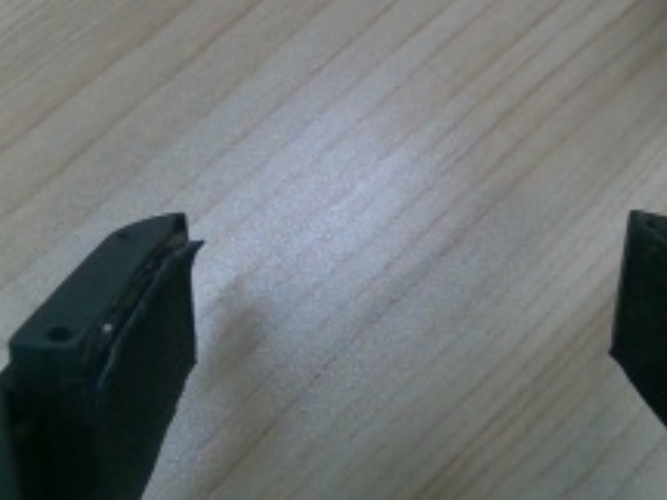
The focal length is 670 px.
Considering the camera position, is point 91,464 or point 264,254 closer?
point 91,464

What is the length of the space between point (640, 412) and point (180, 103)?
0.344 feet

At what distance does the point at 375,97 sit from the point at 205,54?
3.6 cm

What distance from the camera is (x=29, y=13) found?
14.0 cm

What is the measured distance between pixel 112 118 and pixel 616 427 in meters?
0.11

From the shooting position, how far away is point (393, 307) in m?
0.12

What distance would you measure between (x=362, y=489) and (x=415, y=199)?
54 millimetres

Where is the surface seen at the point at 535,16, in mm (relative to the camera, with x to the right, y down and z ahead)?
(42, -49, 138)

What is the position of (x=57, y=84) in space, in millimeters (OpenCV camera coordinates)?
(-57, -34, 136)

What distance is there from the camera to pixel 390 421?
12.1cm

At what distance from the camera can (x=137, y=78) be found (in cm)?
13.6

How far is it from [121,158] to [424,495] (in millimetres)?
85

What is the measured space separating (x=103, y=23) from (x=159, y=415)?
0.301 ft

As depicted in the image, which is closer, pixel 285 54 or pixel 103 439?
pixel 103 439

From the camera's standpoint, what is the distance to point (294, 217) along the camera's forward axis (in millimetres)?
129

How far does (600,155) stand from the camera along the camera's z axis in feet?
0.43

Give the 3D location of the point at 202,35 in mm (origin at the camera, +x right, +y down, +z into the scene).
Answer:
(-27, -45, 138)

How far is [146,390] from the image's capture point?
0.08 m

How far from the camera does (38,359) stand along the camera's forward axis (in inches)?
2.56

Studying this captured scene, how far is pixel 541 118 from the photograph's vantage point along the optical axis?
133mm

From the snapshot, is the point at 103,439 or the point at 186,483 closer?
the point at 103,439
